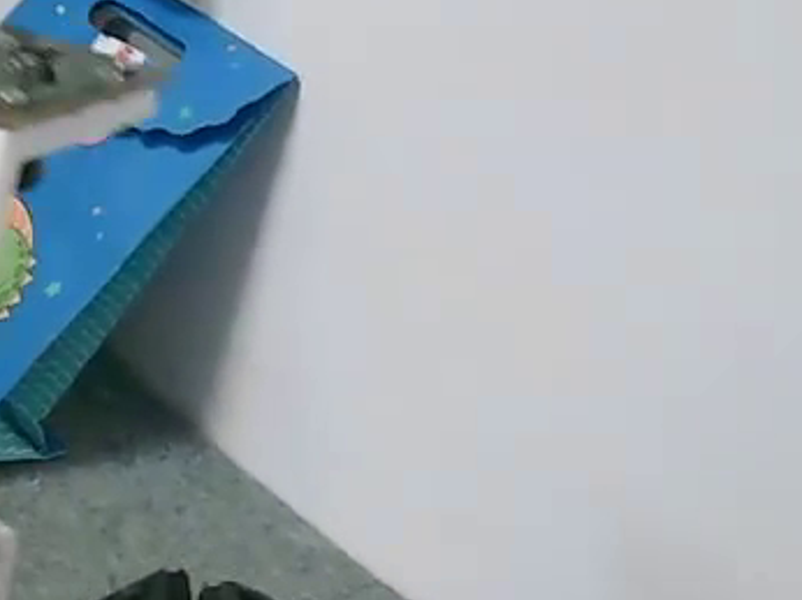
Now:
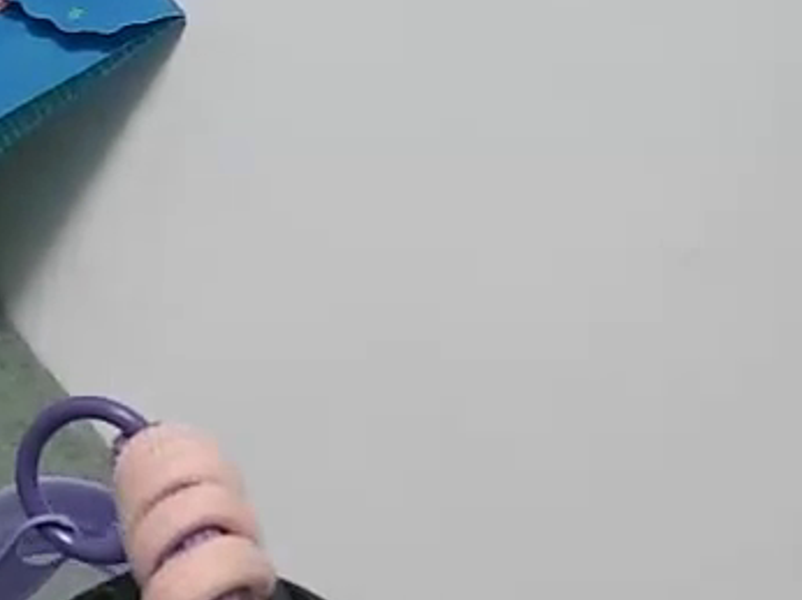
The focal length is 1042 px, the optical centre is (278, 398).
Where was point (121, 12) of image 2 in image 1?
[232, 96]
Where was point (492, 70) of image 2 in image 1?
[656, 24]
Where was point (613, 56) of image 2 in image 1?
out of view
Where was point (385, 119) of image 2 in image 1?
[543, 117]
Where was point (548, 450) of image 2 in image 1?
out of view
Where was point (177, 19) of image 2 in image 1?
[290, 84]
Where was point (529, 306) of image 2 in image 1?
[782, 284]
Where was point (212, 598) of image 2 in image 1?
moved
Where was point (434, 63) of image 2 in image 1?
[583, 38]
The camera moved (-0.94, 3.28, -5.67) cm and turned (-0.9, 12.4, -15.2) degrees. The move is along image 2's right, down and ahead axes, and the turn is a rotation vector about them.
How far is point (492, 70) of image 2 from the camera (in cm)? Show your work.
Match in image 1: (656, 24)
Lens distortion: small
With the camera's turn undone = (656, 24) rotated by (0.9, -12.4, 15.2) degrees = (500, 106)
Disparity in y = 106 - 70 = 36 px
Pixels from centre = 106 - 398 = -292 px
Depth = (focal length · move down - pixels from centre · move ahead) / disparity = (1042 · 3.28 - (-292) · (-5.67)) / 36 = (3417.76 - 1655.64) / 36 = 1762.12 / 36 = 48.9 cm
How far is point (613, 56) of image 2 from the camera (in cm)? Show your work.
Match in image 1: out of view, so can't triangulate
Depth by eye ≈ 46.6 cm
